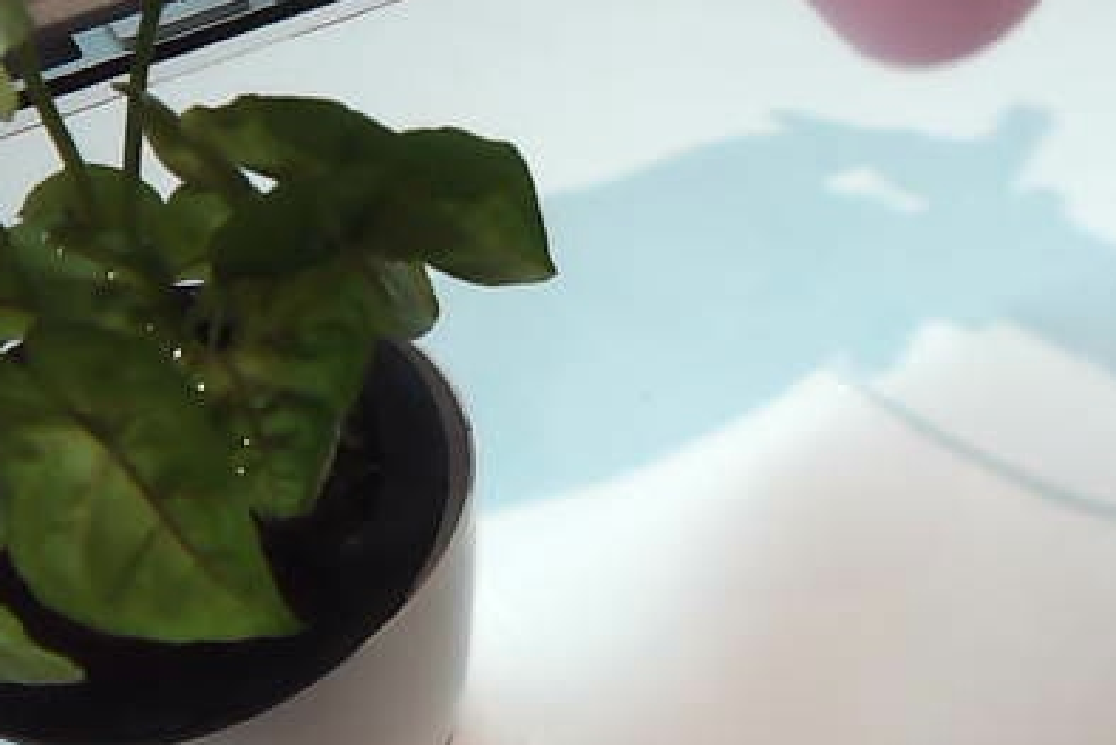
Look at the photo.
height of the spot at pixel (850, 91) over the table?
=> 0 mm
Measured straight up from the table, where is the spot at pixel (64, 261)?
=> 221 mm
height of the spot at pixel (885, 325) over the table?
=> 0 mm
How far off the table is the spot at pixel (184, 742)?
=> 125 mm
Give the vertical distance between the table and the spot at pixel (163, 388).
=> 218 mm
